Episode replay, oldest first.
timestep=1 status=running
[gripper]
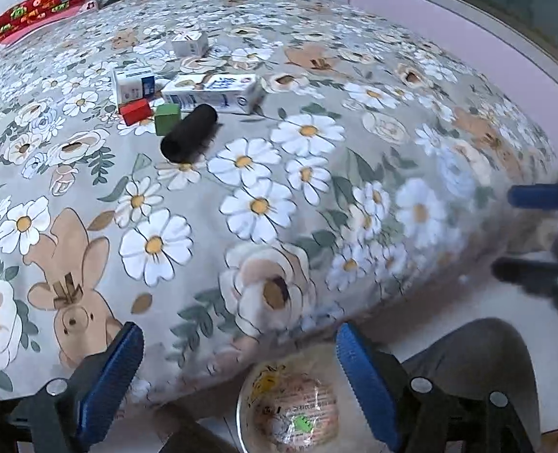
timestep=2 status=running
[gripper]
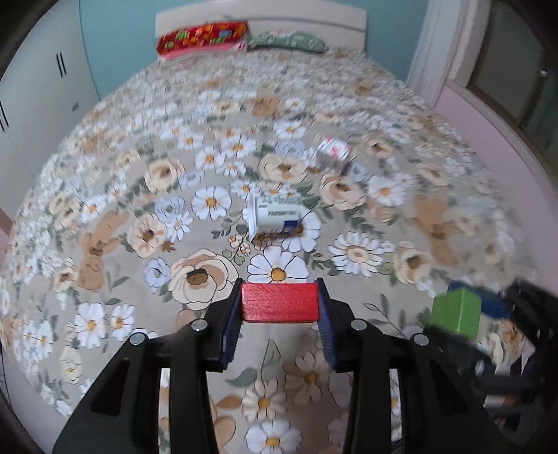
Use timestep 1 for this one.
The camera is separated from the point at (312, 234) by 0.261 m.
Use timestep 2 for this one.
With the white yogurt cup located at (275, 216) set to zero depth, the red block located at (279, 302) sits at -0.168 m.
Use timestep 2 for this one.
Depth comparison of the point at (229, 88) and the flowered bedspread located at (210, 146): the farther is the point at (229, 88).
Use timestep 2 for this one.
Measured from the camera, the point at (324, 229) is 0.316 m away.
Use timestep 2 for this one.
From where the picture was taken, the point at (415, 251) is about 0.293 m away.
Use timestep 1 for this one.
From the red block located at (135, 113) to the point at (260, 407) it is 0.638 m.
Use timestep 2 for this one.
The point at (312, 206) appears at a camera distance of 0.336 m.
